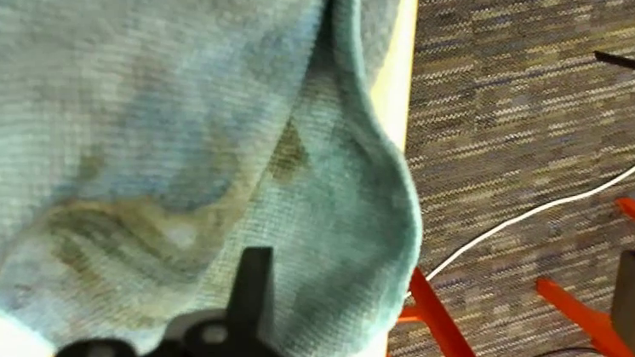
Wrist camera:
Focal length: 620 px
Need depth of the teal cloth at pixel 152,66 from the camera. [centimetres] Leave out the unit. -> 12.7
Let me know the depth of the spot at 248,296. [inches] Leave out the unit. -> 5.0
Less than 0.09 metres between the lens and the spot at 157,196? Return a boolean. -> False
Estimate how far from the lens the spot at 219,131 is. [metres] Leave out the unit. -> 0.144
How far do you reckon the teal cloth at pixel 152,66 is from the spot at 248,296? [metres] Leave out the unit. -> 0.050
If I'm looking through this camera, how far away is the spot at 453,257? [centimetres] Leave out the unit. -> 149.4
